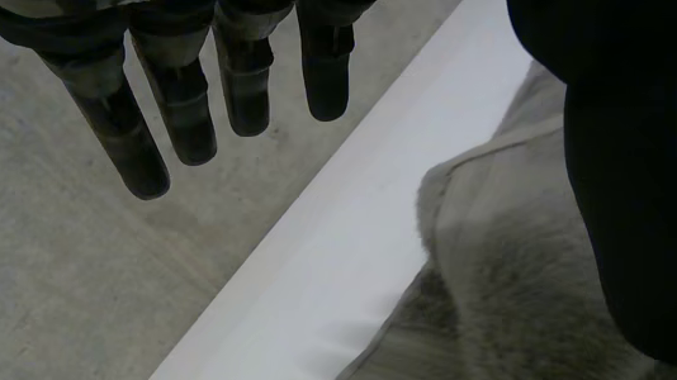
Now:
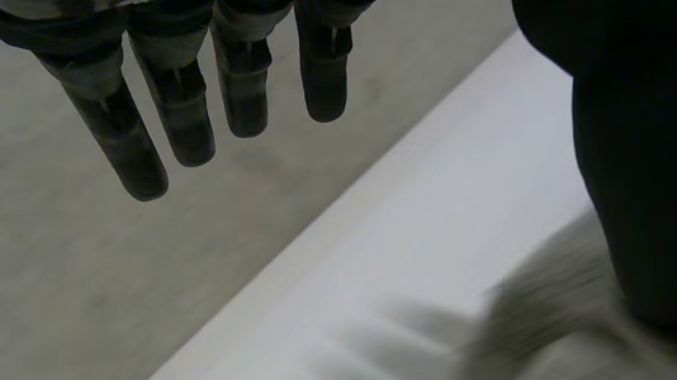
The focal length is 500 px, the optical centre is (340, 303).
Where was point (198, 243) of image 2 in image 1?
[122, 308]
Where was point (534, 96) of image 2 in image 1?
[424, 137]
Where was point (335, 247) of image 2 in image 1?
[259, 298]
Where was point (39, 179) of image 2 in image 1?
out of view
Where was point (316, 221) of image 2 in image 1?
[240, 269]
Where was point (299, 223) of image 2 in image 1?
[224, 274]
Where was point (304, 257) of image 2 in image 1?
[231, 310]
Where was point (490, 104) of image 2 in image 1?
[387, 144]
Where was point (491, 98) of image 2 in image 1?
[388, 138]
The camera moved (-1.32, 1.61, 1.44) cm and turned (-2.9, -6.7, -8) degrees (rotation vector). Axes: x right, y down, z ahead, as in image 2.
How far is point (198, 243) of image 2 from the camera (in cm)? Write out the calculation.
In image 1: (122, 308)
Lens distortion: small
Corrected for the turn = (122, 308) rotated by (2.9, 6.7, 8) degrees = (191, 258)
Parallax in y = 258 - 243 = 15 px
Pixels from centre = 258 - 303 = -45 px
Depth = (focal length · move down - pixels from centre · move ahead) / parallax = (500 · 1.61 - (-45) · 1.44) / 15 = (805 - (-64.8)) / 15 = 869.8 / 15 = 58.0 cm
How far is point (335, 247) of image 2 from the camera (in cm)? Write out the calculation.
In image 1: (259, 298)
Lens distortion: small
Corrected for the turn = (259, 298) rotated by (2.9, 6.7, 8) degrees = (321, 266)
Parallax in y = 266 - 247 = 19 px
Pixels from centre = 266 - 303 = -37 px
Depth = (focal length · move down - pixels from centre · move ahead) / parallax = (500 · 1.61 - (-37) · 1.44) / 19 = (805 - (-53.28)) / 19 = 858.28 / 19 = 45.2 cm
